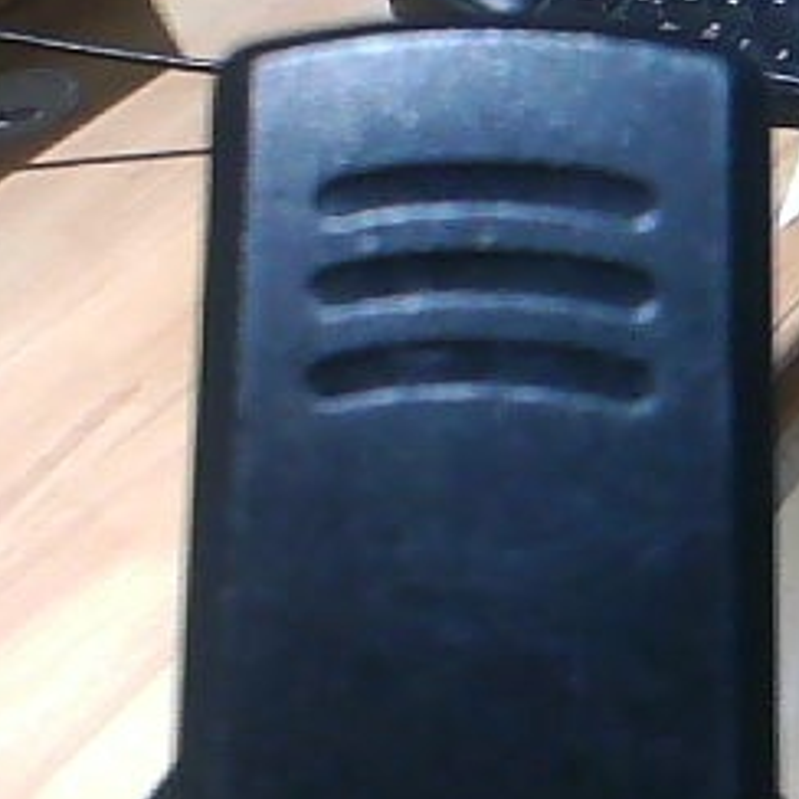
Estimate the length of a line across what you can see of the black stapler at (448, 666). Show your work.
Actual size ≈ 3.2 cm
Opposite edges: (185, 666), (771, 666)
Apparent size = 771 - 185 = 586 px
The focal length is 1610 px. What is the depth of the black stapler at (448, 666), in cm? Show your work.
Depth = focal length × actual size / apparent size = 1610 × 3.2 / 586 = 8.8 cm
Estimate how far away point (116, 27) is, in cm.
87.9
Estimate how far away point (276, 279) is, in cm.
9.3
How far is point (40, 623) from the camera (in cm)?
55.6
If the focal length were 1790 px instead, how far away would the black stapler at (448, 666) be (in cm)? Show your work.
Depth = focal length × actual size / apparent size = 1790 × 3.2 / 586 = 9.8 cm
